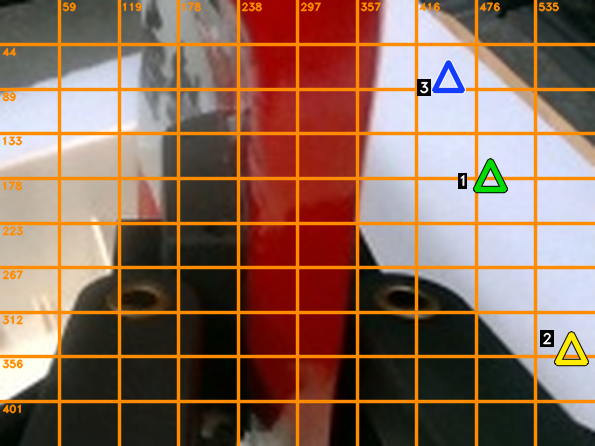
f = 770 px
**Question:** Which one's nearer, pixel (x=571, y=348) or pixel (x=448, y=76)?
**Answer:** pixel (x=571, y=348)

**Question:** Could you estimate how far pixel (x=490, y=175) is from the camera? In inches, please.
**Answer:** about 15.0 inches

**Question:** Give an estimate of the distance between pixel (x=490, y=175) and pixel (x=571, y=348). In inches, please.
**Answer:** about 3.5 inches

